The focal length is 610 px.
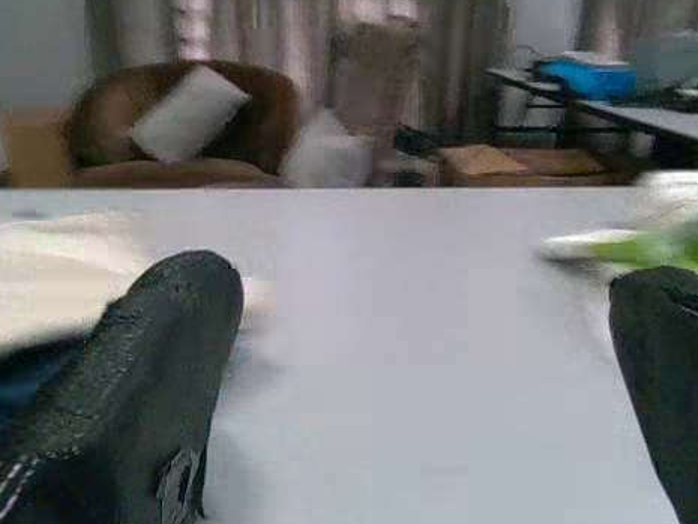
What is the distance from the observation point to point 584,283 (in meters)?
0.517

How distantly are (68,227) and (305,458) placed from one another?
0.954 ft

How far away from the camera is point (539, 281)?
20.54 inches

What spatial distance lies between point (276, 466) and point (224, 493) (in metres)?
0.029

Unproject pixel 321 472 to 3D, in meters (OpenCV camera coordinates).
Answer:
(-0.013, 0.103, 0.306)

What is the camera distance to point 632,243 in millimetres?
500

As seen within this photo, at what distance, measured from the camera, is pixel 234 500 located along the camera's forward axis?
0.948ft

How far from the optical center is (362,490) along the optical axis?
296 millimetres

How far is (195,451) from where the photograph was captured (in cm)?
8.6

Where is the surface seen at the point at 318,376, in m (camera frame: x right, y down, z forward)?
(-0.018, 0.070, 0.384)

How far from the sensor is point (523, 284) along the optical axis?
0.518 m

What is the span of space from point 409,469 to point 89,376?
0.265m

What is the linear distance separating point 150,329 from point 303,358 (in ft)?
1.101

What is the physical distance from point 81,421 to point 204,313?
25mm

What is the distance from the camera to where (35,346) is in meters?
0.291

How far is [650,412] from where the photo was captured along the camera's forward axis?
0.091 metres

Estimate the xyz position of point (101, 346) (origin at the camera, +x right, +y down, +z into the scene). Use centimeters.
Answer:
(-2.8, 0.9, 7.1)
